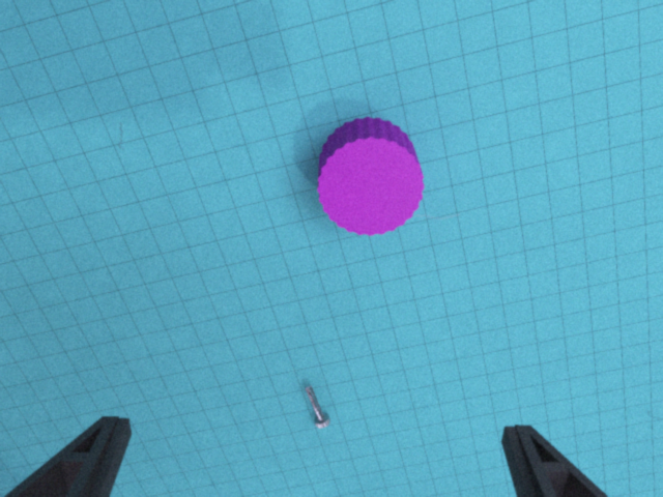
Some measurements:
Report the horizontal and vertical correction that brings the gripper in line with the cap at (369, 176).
15 mm right, 9 mm up
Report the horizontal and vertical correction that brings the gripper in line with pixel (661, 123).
118 mm right, 19 mm up
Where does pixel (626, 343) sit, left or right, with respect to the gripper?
right
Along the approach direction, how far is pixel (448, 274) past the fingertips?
about 123 mm
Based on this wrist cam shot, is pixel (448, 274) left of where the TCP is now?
no
